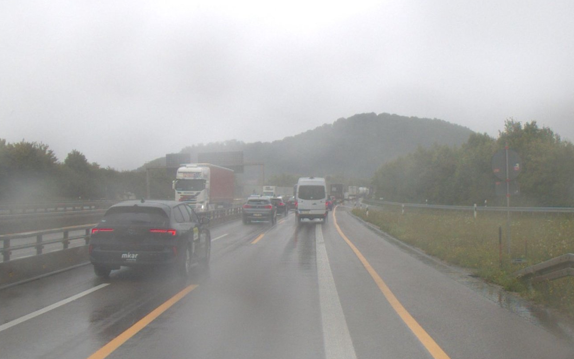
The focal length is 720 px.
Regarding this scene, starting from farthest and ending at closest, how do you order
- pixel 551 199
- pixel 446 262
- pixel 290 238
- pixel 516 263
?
1. pixel 551 199
2. pixel 290 238
3. pixel 446 262
4. pixel 516 263

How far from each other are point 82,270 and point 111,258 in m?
0.56

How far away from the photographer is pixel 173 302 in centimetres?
1071

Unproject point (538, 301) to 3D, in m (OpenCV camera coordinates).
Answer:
(3.95, 1.83, 11.07)

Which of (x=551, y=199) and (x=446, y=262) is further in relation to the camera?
(x=551, y=199)

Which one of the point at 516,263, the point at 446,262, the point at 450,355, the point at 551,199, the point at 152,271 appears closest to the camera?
the point at 450,355

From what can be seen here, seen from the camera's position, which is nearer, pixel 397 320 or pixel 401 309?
pixel 397 320

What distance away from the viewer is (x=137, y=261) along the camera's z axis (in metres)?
12.7

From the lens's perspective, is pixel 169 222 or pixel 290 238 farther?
pixel 290 238

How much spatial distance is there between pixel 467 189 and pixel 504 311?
70.6 m

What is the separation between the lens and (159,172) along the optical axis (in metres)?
12.8

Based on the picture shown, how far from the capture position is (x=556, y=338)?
7991 mm

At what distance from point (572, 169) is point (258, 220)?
2829 cm

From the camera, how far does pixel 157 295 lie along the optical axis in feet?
41.6

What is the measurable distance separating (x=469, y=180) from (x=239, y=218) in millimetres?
38407

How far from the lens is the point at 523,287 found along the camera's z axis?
1247cm

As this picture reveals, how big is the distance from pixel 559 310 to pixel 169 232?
6665 mm

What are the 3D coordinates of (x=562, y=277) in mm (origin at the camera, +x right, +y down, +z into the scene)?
(4256, 1443, 10884)

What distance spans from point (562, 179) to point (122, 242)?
50.3m

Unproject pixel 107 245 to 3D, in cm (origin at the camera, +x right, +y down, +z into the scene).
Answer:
(-316, 111, 1272)

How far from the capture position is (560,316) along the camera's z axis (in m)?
10.1

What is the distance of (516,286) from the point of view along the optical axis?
1259 cm

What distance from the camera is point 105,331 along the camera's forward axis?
40.9 ft
